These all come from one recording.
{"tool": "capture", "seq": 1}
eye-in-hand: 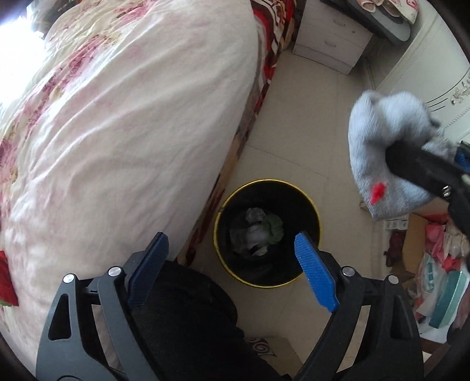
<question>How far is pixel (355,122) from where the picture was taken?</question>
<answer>2.6 inches</answer>
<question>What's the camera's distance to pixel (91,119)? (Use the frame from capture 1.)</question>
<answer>6.0 inches</answer>
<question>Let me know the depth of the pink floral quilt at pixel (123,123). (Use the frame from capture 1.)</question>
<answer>6.2 inches</answer>
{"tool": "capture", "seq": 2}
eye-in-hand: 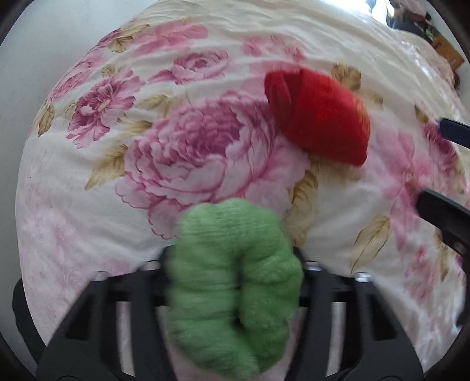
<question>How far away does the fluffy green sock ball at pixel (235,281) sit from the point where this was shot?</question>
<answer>2.4 inches</answer>
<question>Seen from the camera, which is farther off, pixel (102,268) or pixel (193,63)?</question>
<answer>Pixel (193,63)</answer>
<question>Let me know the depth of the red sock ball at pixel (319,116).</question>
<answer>3.6 inches</answer>
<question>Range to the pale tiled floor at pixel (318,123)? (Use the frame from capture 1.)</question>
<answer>28.6 inches</answer>
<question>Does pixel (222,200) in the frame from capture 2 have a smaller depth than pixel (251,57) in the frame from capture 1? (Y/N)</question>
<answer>Y</answer>
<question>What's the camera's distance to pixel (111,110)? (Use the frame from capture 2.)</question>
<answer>5.4 inches</answer>
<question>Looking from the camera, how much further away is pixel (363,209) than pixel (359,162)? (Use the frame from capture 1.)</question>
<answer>22.1 inches</answer>
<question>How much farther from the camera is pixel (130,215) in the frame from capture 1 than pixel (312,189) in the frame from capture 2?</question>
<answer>2.0 inches</answer>
